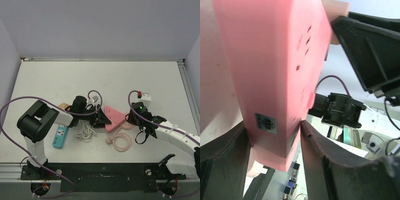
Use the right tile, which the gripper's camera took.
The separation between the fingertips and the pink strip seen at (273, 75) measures 3.1 in.
